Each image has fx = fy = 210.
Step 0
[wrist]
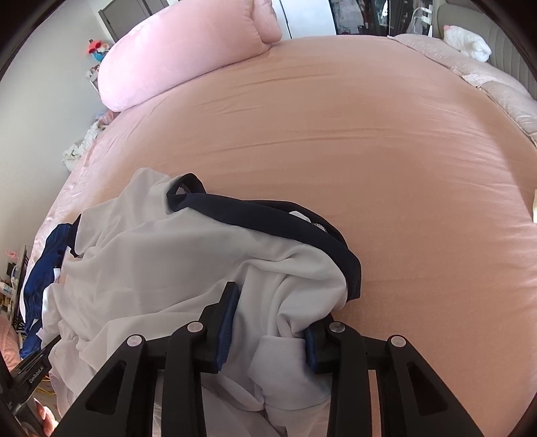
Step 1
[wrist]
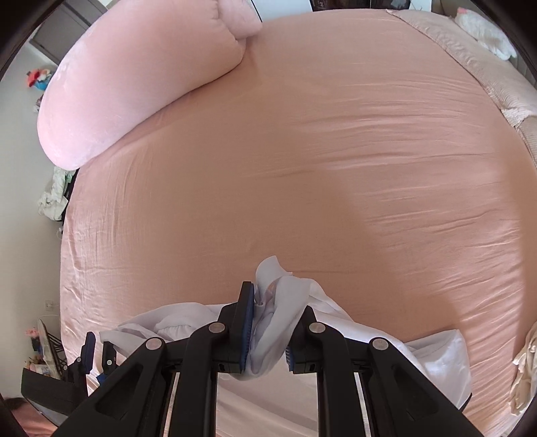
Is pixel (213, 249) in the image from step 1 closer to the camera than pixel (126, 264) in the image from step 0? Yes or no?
No
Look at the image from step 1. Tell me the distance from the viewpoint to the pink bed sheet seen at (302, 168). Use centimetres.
27.0 cm
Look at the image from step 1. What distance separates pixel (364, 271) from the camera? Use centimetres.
21.6 cm
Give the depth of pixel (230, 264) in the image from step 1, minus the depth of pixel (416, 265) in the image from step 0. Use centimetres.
15.2 cm
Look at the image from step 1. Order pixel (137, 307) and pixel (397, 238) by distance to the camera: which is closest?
Pixel (397, 238)
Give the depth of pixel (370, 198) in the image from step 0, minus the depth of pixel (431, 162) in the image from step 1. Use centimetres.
-6.1 cm
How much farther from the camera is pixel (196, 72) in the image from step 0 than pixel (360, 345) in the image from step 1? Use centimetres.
50.2 cm
